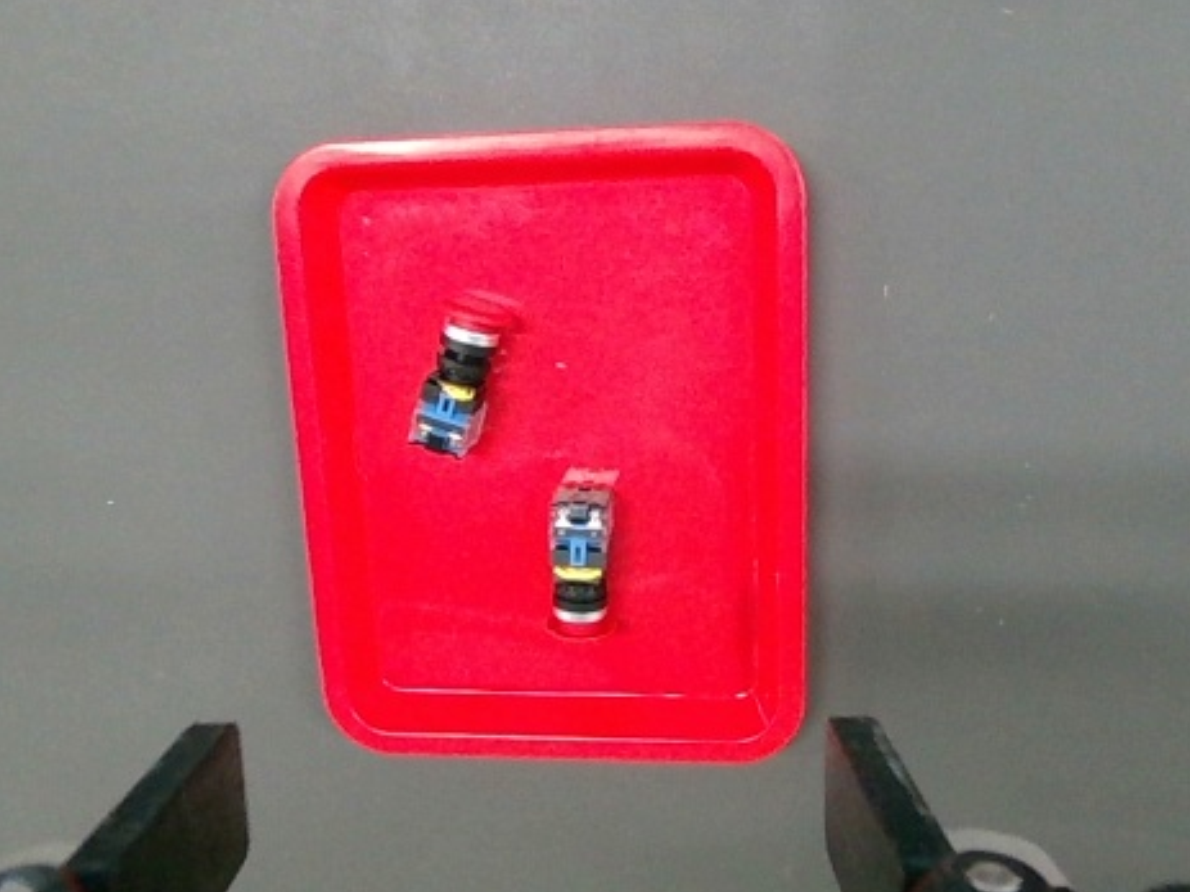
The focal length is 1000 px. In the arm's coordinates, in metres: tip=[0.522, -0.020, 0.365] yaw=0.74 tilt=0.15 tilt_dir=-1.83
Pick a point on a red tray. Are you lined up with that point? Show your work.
Red tray: at (641, 250)
Where the gripper would land: (670, 409)
Error right in the picture ≈ -0.014 m
Error up in the picture ≈ 0.084 m
Picture right, in the arm's axes = (cos(yaw), sin(yaw)) = (cos(0.74), sin(0.74)) = (0.738, 0.674)
Picture up, in the arm's axes = (-sin(yaw), cos(yaw)) = (-0.674, 0.738)
Move = error right * picture right + error up * picture up = -0.014 * (0.738, 0.674) + 0.084 * (-0.674, 0.738) = (-0.067, 0.053) m
Target = tip + move = (0.522, -0.020) + (-0.067, 0.053) = (0.455, 0.033) m
Distance to move = sqrt((-0.067)^2 + 0.053^2) = 0.085 m
Lined up (within 0.02 m)? 0.085 >= 0.02, so no
